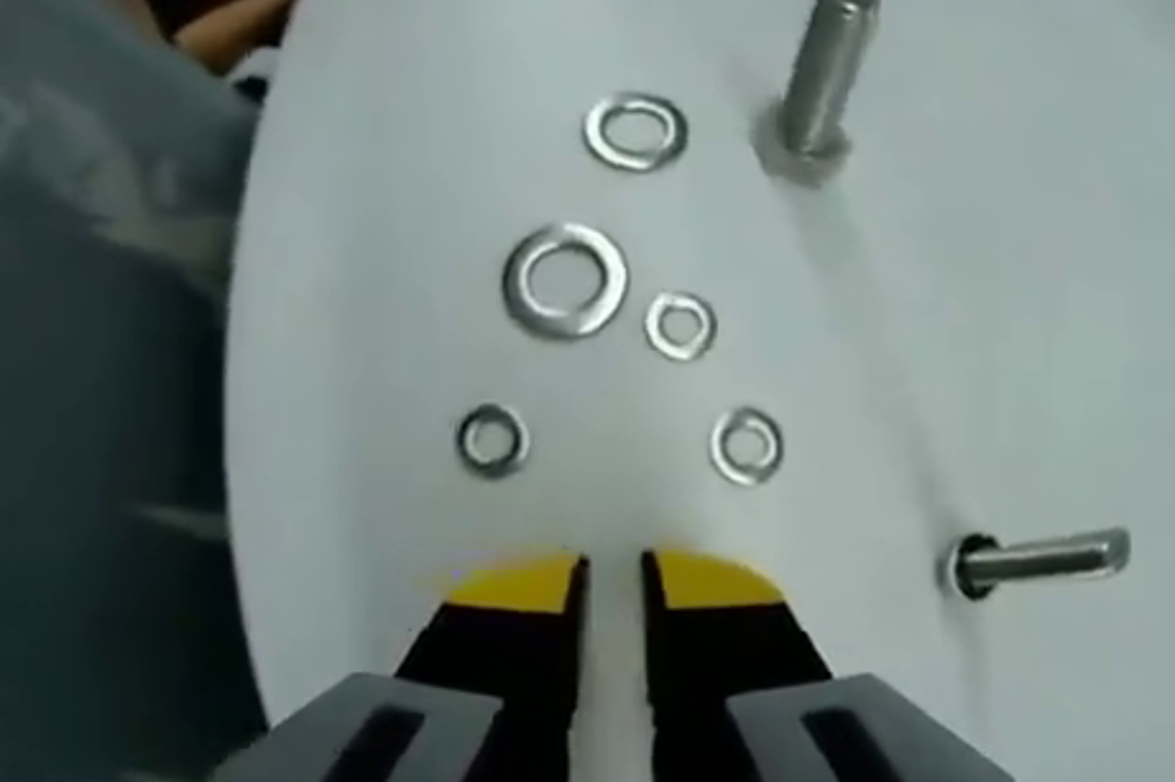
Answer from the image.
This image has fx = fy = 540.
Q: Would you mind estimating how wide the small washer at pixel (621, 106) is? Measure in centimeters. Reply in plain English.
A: Side to side, the width of the small washer at pixel (621, 106) is about 3.5 cm.
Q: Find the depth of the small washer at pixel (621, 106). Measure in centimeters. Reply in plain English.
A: The camera is separated from the small washer at pixel (621, 106) by 18.5 cm.
